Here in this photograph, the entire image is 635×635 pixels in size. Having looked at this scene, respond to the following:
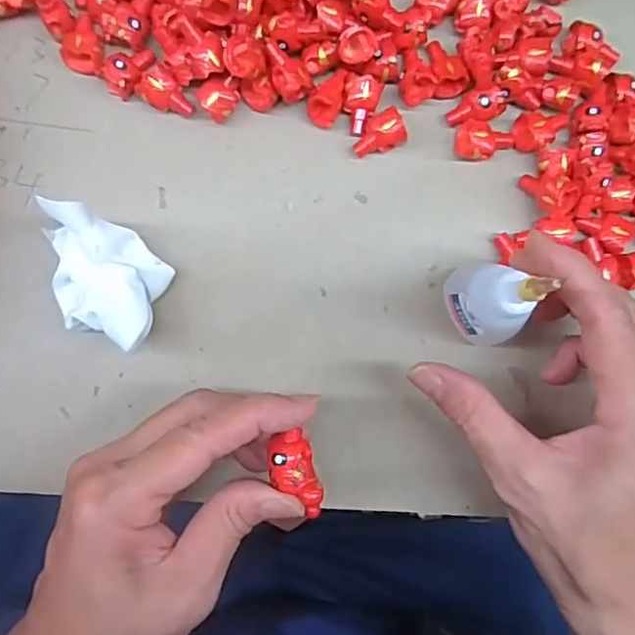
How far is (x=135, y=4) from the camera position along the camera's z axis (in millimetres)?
271

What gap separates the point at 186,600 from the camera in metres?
0.21

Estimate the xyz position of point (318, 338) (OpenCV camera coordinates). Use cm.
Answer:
(0.1, 1.0, 27.9)

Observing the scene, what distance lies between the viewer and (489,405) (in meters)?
0.23

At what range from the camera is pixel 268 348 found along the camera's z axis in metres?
0.28

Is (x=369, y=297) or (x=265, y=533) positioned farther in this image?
(x=265, y=533)

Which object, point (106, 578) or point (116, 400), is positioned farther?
point (116, 400)

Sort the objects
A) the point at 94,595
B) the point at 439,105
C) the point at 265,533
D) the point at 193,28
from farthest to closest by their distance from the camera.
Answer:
the point at 265,533 → the point at 439,105 → the point at 193,28 → the point at 94,595

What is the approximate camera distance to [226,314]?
27.8 cm

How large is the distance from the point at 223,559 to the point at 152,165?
0.569 ft

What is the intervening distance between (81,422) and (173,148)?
0.431ft

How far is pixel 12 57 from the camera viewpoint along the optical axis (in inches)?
11.01

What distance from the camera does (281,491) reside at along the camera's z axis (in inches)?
8.75

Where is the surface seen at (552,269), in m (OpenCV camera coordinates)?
(0.086, -0.018, 0.224)

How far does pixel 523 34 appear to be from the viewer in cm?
28.3

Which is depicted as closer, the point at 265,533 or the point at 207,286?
the point at 207,286

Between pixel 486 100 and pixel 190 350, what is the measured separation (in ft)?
0.57

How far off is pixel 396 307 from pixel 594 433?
10.0 centimetres

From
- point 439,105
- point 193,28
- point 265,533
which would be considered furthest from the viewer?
point 265,533

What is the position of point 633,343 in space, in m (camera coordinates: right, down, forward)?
(0.110, 0.009, 0.212)

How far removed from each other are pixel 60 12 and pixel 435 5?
16.8 cm

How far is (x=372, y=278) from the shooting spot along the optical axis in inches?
11.06
